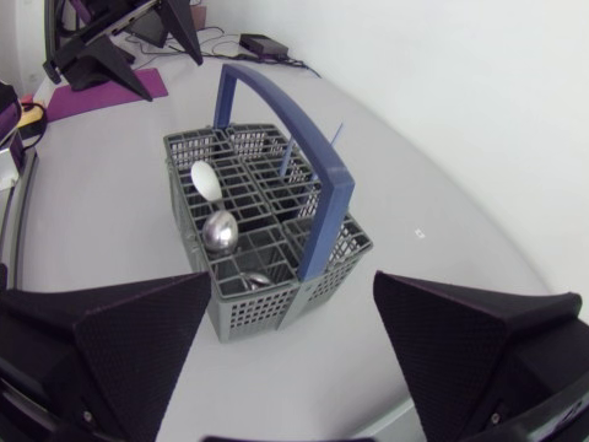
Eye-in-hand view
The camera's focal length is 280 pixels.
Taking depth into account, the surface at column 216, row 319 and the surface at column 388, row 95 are 76.3 centimetres apart.
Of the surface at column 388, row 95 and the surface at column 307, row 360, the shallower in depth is the surface at column 307, row 360.
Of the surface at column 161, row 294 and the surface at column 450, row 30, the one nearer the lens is the surface at column 161, row 294.
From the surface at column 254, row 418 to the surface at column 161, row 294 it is 23.4 centimetres.
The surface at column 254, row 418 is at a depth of 22.4 centimetres.
